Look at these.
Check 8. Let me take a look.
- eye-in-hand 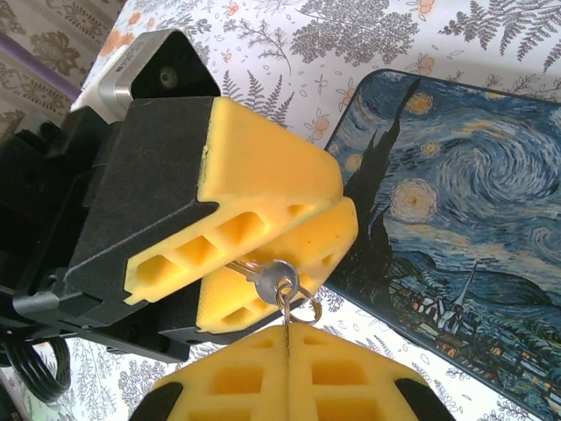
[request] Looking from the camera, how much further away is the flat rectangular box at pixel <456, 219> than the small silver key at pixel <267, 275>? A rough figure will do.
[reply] Close to 6 cm.
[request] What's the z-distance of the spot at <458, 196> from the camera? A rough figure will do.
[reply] About 17 cm.
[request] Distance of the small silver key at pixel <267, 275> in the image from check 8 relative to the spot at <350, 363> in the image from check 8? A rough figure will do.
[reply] Best guess: 4 cm.
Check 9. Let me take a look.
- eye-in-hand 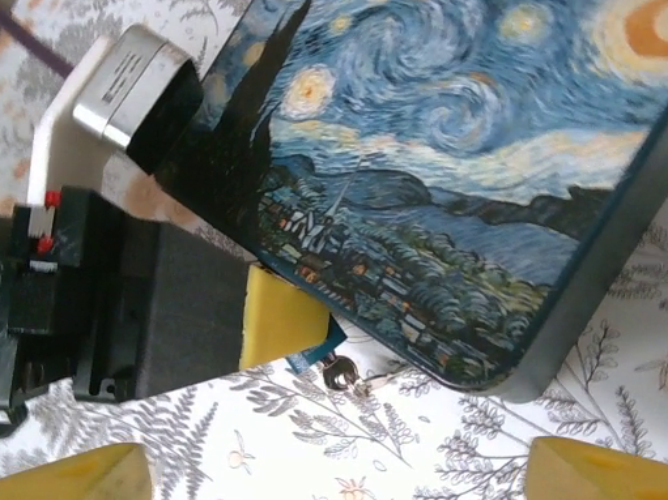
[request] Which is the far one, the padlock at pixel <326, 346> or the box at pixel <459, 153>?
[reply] The padlock, by depth.
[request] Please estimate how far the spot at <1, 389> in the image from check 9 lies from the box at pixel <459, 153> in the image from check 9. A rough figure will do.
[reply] Looks like 15 cm.
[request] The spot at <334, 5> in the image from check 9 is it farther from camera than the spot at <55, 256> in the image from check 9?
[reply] yes
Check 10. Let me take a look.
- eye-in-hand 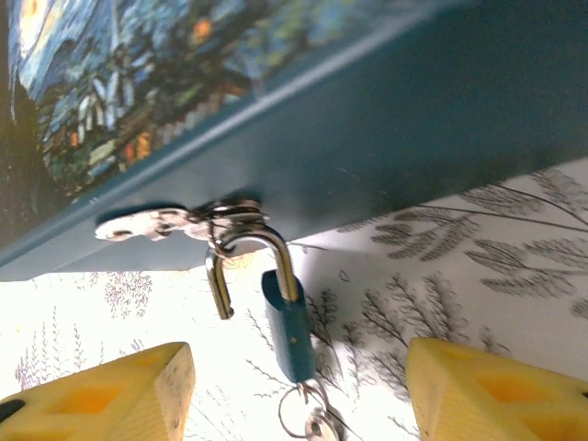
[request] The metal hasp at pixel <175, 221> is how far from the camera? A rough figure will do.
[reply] I'd estimate 7 cm.
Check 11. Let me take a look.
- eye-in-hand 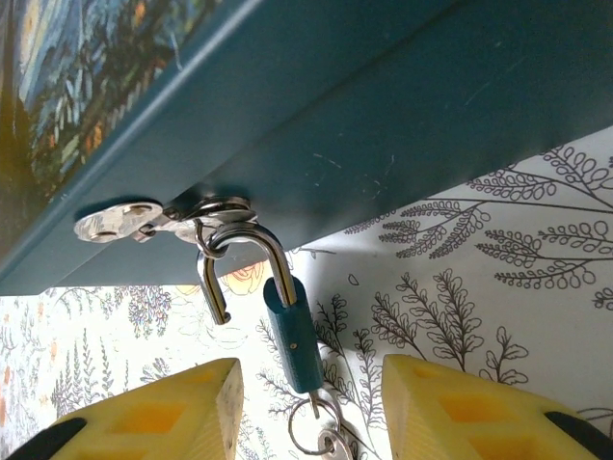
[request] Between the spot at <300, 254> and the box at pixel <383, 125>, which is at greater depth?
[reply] That would be the spot at <300, 254>.
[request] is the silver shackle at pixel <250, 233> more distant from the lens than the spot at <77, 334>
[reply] no
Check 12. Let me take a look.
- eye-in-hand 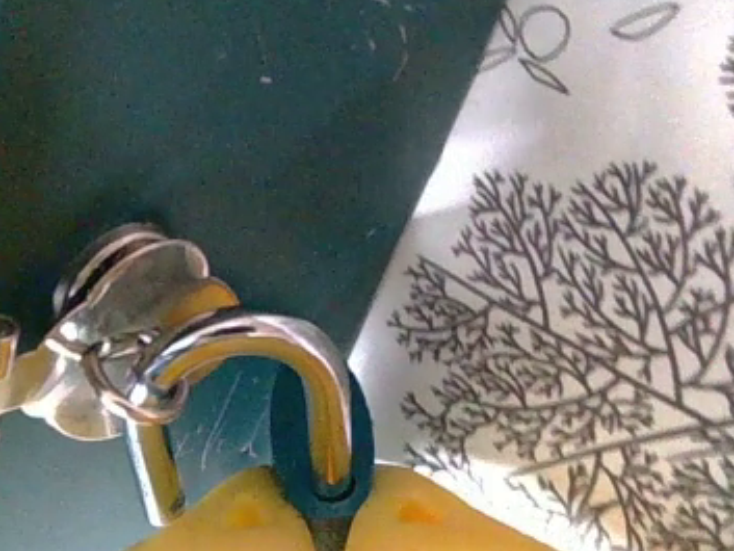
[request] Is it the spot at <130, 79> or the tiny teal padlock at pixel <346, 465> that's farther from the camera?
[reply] The tiny teal padlock at pixel <346, 465>.
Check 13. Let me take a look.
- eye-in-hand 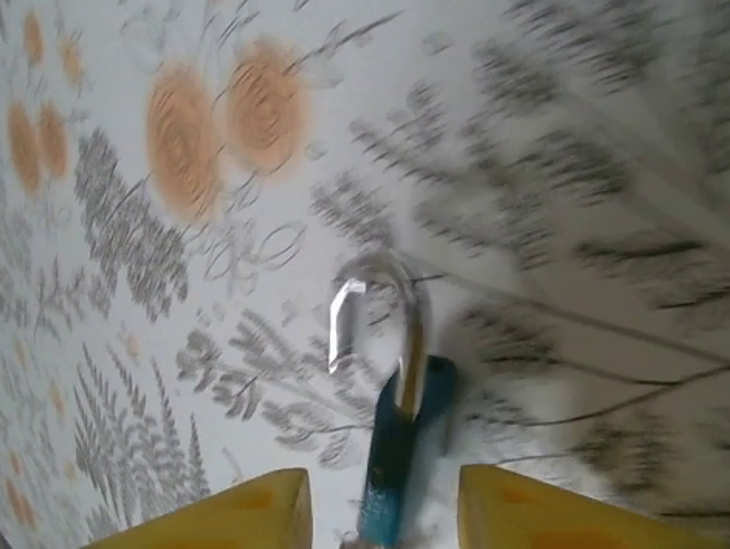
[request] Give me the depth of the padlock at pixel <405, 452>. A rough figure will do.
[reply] Estimated at 12 cm.
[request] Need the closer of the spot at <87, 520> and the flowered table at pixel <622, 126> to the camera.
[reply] The closer one is the flowered table at pixel <622, 126>.
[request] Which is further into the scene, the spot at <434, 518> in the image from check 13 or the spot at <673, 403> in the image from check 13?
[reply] The spot at <434, 518> in the image from check 13 is the more distant one.
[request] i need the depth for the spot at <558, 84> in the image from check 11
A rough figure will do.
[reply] 6 cm, roughly.
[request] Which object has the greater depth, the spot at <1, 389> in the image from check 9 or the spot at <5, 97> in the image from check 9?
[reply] The farther one is the spot at <5, 97> in the image from check 9.
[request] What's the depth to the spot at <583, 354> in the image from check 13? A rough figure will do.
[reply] Approximately 9 cm.
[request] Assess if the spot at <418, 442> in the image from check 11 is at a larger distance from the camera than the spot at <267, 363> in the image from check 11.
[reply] no
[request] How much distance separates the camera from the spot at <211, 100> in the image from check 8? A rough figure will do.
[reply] 9 cm.
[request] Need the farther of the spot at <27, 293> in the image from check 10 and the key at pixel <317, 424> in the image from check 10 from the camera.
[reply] The more distant is the spot at <27, 293> in the image from check 10.
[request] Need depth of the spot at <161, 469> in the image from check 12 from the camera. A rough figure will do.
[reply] Looks like 8 cm.
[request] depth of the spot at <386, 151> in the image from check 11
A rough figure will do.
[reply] Maybe 7 cm.
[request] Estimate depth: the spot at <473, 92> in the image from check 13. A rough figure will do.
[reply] Somewhere near 10 cm.
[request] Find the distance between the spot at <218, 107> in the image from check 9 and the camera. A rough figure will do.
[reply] Roughly 21 cm.
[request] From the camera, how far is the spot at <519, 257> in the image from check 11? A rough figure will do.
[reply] Roughly 8 cm from the viewpoint.
